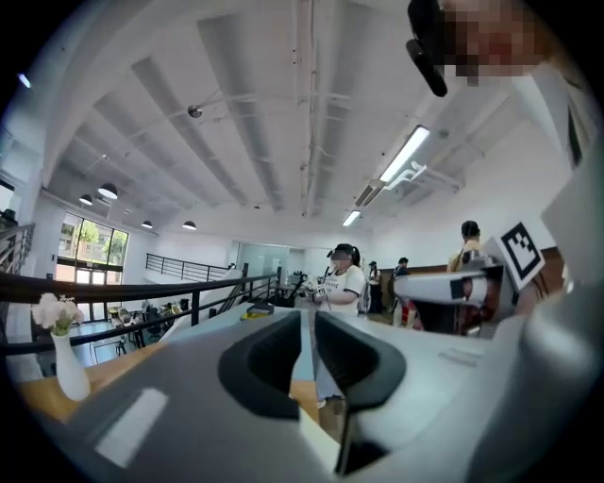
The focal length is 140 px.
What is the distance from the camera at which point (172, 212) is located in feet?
18.016

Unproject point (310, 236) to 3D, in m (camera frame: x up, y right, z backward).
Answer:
(0.168, 0.221, -5.695)

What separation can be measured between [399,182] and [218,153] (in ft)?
13.377

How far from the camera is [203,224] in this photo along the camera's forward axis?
18.227 feet

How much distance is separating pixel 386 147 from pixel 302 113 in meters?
1.617

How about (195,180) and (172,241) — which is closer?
(195,180)

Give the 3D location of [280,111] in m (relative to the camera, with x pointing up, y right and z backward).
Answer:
(2.135, -0.393, -1.871)

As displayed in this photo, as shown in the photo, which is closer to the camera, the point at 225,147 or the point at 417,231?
the point at 225,147

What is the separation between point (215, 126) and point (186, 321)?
3.668 metres

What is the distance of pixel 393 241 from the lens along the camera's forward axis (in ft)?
13.617

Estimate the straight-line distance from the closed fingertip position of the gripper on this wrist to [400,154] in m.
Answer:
2.451

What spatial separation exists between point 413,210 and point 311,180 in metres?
2.912

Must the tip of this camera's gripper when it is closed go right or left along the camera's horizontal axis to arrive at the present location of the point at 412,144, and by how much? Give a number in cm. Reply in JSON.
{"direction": "right", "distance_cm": 145.5}

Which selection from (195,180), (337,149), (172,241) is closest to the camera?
(337,149)

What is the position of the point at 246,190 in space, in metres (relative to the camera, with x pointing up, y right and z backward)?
(1.752, -1.998, -4.601)

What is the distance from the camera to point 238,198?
4978 millimetres

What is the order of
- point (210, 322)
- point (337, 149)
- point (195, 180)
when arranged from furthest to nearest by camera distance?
1. point (195, 180)
2. point (337, 149)
3. point (210, 322)

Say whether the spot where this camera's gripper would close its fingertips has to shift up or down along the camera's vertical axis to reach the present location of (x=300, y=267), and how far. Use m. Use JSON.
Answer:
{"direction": "down", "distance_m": 1.200}

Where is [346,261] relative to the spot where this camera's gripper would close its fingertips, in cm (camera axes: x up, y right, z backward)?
(-15.2, 39.8, -122.3)

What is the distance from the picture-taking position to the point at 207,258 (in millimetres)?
5323

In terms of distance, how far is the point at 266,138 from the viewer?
2.447m

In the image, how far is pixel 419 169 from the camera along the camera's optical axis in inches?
67.66

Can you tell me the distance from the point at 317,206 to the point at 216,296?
4201 mm

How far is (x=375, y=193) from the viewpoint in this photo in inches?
105.52

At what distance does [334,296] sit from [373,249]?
509.4 cm

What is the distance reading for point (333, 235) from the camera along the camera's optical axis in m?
5.691

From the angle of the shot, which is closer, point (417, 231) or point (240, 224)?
point (417, 231)
